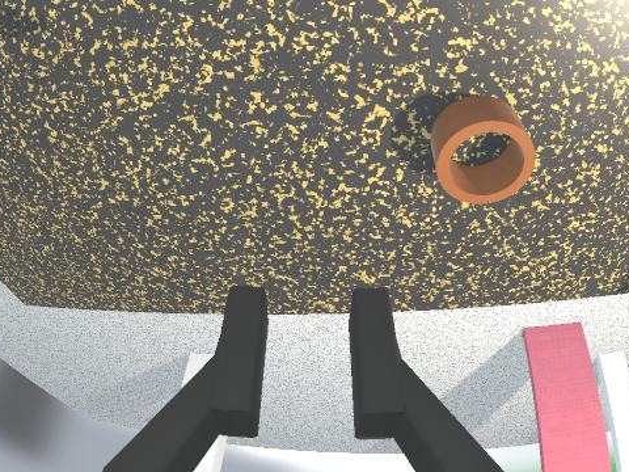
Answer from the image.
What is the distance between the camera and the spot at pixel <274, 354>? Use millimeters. 2363 millimeters
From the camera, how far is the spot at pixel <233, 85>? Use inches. 14.8 inches
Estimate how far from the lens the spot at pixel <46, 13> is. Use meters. 0.314 meters
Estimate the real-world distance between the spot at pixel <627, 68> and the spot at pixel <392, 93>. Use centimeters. 25.1 centimeters
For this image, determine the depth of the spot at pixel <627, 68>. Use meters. 0.301 meters
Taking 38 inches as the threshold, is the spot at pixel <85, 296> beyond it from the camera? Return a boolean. false
